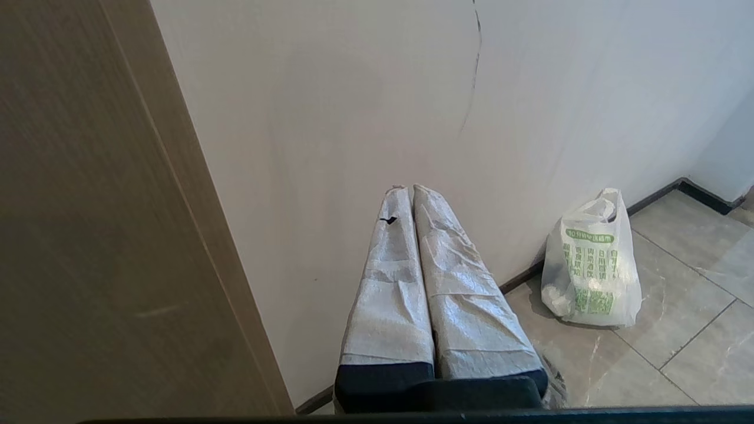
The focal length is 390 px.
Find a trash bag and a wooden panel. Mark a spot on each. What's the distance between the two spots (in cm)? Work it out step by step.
Trash bag: pixel (592, 262), depth: about 97.9 cm
Wooden panel: pixel (89, 206), depth: about 17.3 cm
Gap in the image plane: about 68.8 cm
Depth gap = 97.9 - 17.3 = 80.6 cm
Straight-line distance = sqrt(gap in the image plane^2 + depth gap^2) = sqrt(68.8^2 + 80.6^2) = 106.0 cm
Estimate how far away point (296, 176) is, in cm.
44.4
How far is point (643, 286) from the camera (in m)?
1.134
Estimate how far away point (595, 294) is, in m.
0.963
